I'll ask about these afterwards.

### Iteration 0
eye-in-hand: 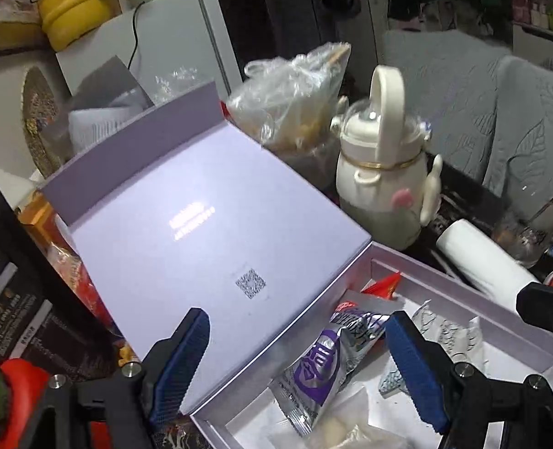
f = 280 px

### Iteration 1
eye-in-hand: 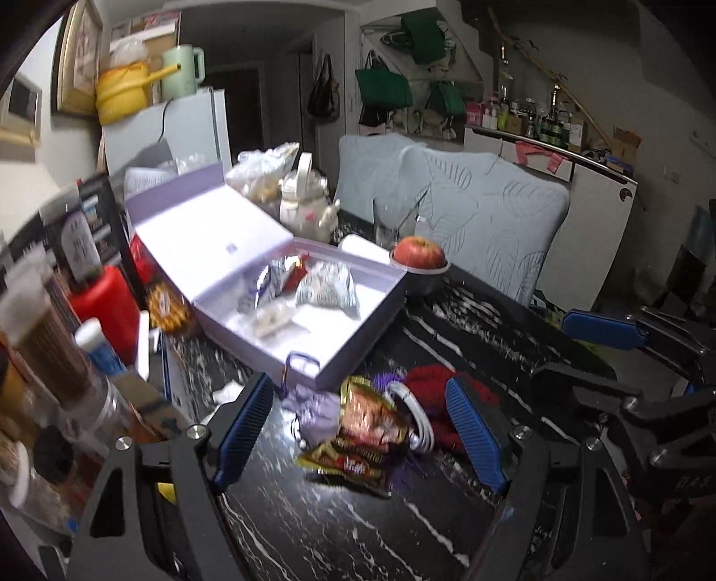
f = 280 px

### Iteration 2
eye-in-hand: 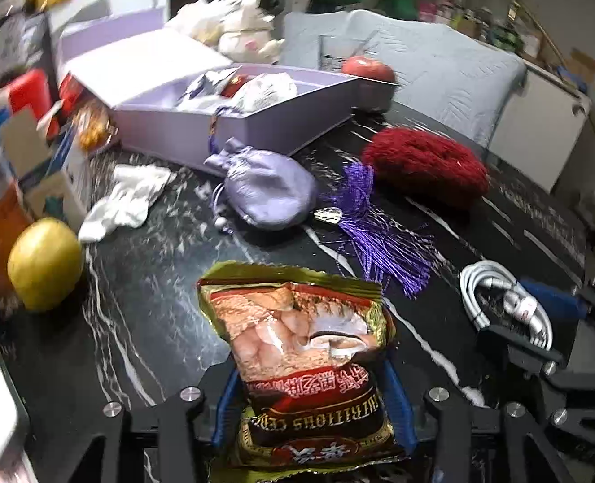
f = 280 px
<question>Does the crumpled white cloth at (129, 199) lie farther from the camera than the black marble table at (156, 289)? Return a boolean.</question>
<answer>true</answer>
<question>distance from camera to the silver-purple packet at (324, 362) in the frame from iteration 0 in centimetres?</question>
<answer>Roughly 18.2 cm from the viewpoint.</answer>
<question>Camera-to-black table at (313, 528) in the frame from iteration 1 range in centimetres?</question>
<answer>Roughly 17.6 cm from the viewpoint.</answer>
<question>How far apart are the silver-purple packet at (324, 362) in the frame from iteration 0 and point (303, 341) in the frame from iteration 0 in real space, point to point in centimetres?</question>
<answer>Roughly 4.7 cm.</answer>
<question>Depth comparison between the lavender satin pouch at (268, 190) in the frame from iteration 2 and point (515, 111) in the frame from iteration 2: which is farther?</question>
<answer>The farther one is point (515, 111) in the frame from iteration 2.</answer>
